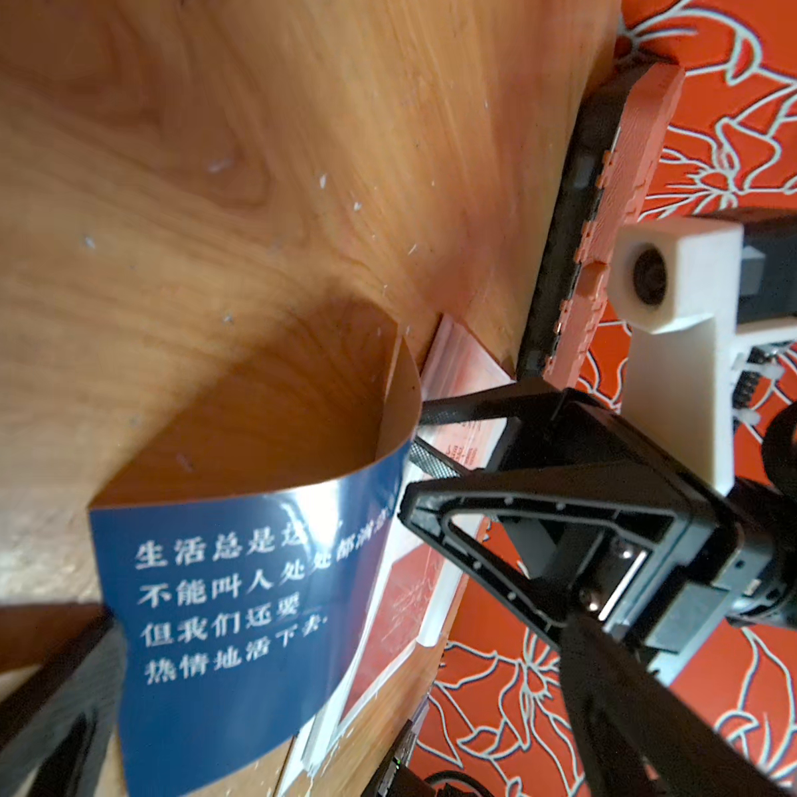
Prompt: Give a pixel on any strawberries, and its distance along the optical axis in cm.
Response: I can't find the strawberries in this picture.

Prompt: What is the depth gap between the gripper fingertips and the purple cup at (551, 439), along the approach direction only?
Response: The camera can't see the purple cup from here.

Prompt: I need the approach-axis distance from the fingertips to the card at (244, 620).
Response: approx. 0.7 centimeters

